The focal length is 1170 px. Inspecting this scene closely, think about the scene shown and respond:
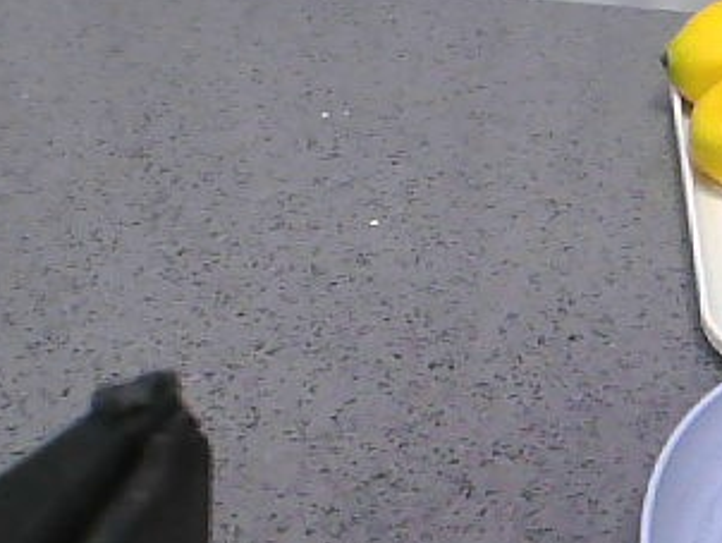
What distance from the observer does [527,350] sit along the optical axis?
44.4cm

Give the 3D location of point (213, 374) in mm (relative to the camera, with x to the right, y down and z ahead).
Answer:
(-52, 37, 437)

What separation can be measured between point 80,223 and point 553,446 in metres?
0.233

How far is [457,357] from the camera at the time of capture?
17.40 inches

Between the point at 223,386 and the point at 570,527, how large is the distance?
13.5cm

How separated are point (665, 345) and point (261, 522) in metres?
0.169

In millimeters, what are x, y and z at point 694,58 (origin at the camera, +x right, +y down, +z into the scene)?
(166, -106, 569)

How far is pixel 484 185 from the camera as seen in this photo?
1.784 ft

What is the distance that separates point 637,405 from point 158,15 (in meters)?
0.409

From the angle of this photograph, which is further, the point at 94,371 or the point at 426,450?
the point at 94,371

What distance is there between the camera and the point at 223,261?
0.495 m

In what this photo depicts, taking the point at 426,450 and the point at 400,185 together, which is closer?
the point at 426,450

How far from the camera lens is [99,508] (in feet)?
0.300

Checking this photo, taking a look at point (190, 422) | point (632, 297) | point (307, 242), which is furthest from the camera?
point (307, 242)

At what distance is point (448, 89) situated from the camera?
2.052 ft

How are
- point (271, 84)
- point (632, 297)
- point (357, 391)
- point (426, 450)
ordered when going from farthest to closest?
point (271, 84)
point (632, 297)
point (357, 391)
point (426, 450)

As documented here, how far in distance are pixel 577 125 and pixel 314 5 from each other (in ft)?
0.681

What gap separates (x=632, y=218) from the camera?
52.0cm

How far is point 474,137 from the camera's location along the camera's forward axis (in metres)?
0.583

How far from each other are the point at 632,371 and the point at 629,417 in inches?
0.97

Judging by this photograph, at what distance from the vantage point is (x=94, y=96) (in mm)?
617

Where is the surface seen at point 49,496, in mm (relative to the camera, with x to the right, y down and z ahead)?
(-22, 16, 88)

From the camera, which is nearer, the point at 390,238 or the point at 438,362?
the point at 438,362
